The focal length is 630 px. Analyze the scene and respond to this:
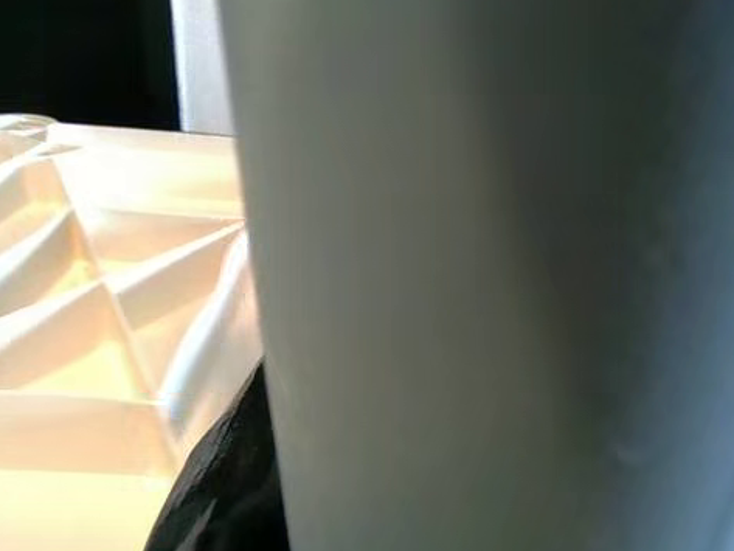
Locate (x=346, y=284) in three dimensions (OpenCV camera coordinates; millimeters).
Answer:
(-2, 1, 52)

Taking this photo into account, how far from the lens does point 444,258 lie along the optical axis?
0.048 metres

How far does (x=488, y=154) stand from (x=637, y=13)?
0.013m

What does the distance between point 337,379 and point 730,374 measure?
0.108 feet

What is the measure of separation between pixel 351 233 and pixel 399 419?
1.7cm

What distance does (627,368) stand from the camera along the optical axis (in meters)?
0.048

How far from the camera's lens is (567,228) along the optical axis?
4.4cm

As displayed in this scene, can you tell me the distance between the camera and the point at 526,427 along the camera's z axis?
0.052 meters

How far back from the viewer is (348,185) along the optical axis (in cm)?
4.9

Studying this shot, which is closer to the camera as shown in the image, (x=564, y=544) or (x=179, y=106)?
(x=564, y=544)

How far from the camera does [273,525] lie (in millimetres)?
64

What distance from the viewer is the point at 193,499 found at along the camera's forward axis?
66mm

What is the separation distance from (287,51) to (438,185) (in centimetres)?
1.5

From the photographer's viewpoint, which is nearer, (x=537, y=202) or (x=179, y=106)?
(x=537, y=202)

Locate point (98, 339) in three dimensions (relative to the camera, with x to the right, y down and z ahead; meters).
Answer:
(-0.118, 0.028, 0.285)

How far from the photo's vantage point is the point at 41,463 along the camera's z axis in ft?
0.742

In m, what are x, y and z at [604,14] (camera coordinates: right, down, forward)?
(0.015, -0.017, 0.039)

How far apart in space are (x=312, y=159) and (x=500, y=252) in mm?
17

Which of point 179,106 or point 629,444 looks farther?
point 179,106

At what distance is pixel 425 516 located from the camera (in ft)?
0.190

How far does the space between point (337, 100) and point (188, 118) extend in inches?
29.27
